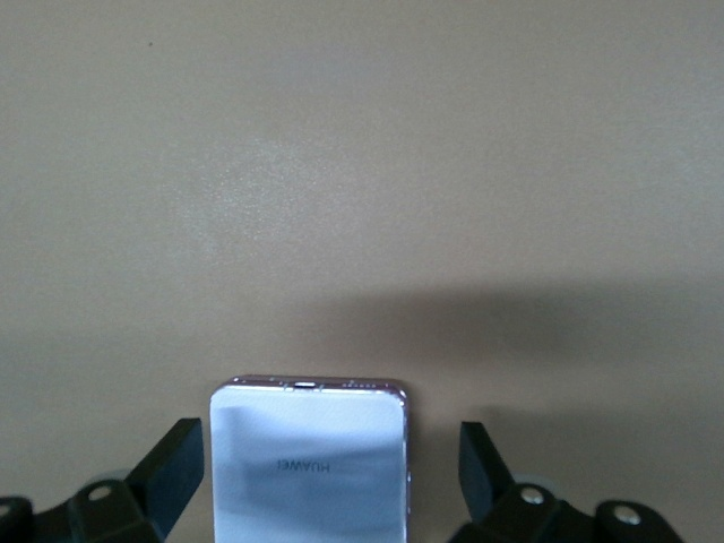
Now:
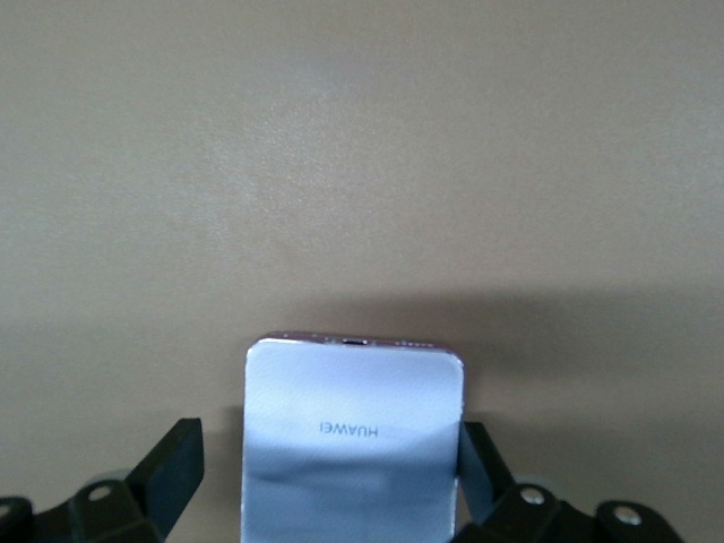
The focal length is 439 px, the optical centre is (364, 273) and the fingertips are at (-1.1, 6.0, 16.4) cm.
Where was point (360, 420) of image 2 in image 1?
[312, 456]
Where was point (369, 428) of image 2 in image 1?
[321, 464]
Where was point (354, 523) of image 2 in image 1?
out of view
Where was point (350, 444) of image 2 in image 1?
[305, 477]
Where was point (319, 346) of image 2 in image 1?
[272, 391]
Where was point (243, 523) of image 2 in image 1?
out of view
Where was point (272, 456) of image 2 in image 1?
[237, 491]
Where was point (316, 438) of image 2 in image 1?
[274, 474]
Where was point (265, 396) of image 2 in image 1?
[228, 437]
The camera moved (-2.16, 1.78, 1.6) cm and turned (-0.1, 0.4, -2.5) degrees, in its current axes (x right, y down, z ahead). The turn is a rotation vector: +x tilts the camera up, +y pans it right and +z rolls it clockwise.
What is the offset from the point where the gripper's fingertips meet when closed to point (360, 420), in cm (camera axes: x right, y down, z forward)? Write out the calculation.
Match in image 1: (312, 456)
Lens distortion: small
Corrected for the turn = (312, 456) rotated by (0.1, -0.4, 2.5) degrees = (301, 453)
Parallax in x = 301 - 360 = -59 px
Pixels from centre = 301 - 364 = -63 px
Depth = (focal length * move right - pixels from centre * move ahead) / parallax = (439 * (-2.16) - (-63) * 1.6) / (-59) = (-948.24 - (-100.8)) / (-59) = -847.44 / (-59) = 14.4 cm
Right of the camera = (x - centre x) * depth / focal length = (360 - 364) * 14.4 / 439 = -0.1 cm
Down from the camera = (y - centre y) * depth / focal length = (420 - 273) * 14.4 / 439 = 4.8 cm
Offset = (right, down, depth) - fingertips = (-0.1, 4.8, 14.4) - (-1.1, 6.0, 16.4) = (1.0, -1.2, -2.0) cm
Between the fingers? maybe
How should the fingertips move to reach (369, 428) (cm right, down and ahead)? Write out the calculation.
Match in image 1: (321, 464)
Lens distortion: small
Corrected for the turn = (321, 464) rotated by (0.1, -0.4, 2.5) degrees = (310, 461)
Parallax in x = 310 - 369 = -59 px
Pixels from centre = 310 - 364 = -54 px
Depth = (focal length * move right - pixels from centre * move ahead) / parallax = (439 * (-2.16) - (-54) * 1.6) / (-59) = (-948.24 - (-86.4)) / (-59) = -861.84 / (-59) = 14.6 cm
Right of the camera = (x - centre x) * depth / focal length = (369 - 364) * 14.6 / 439 = 0.2 cm
Down from the camera = (y - centre y) * depth / focal length = (428 - 273) * 14.6 / 439 = 5.2 cm
Offset = (right, down, depth) - fingertips = (0.2, 5.2, 14.6) - (-1.1, 6.0, 16.4) = (1.3, -0.8, -1.8) cm
Between the fingers? yes
